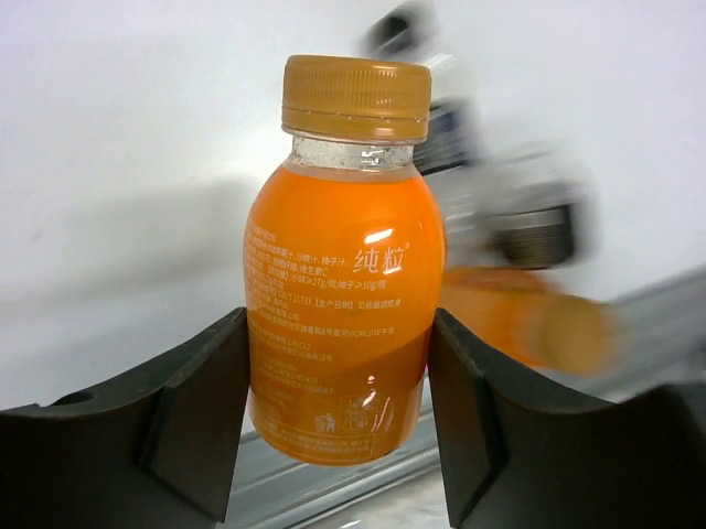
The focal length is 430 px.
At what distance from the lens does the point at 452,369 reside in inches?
4.51

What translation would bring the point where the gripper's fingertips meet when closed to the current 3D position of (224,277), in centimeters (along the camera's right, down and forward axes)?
(-7.4, -1.2, 11.4)

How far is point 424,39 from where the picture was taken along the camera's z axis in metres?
0.305

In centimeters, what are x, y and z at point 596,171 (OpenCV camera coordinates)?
(20.6, -8.5, 36.5)

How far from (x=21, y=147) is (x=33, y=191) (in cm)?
2.4

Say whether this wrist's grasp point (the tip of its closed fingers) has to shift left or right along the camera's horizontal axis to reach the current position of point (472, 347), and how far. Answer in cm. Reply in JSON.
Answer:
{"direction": "right", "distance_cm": 3.8}

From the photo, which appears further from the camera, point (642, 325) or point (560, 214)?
point (642, 325)

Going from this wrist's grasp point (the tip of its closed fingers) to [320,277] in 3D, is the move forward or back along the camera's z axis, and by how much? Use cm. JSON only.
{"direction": "back", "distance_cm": 3.5}

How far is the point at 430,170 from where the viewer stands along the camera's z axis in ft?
0.817

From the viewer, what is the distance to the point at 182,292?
10.06 inches

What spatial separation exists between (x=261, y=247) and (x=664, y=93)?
1.447 ft

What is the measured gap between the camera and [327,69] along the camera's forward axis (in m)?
0.108

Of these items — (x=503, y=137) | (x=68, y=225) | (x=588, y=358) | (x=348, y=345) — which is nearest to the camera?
(x=348, y=345)

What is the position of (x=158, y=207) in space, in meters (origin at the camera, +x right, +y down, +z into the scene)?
(-0.115, -0.036, 0.250)

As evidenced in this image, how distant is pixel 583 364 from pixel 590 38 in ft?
0.971

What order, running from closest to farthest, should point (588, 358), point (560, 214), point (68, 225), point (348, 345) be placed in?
point (348, 345) < point (588, 358) < point (68, 225) < point (560, 214)

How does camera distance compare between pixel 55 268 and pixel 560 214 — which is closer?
pixel 55 268

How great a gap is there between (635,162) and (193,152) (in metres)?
0.370

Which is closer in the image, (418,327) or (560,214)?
(418,327)

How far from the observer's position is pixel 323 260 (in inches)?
4.44

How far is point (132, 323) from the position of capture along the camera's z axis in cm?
24.7

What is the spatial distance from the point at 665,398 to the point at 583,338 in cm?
18.9

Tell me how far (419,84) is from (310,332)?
7.2 centimetres

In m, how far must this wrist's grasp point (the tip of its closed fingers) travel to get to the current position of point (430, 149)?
0.141

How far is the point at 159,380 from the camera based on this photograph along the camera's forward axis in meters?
0.085

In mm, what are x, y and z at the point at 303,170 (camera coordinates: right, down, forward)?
(-14, -27, 117)

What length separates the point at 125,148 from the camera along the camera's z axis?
24.3 centimetres
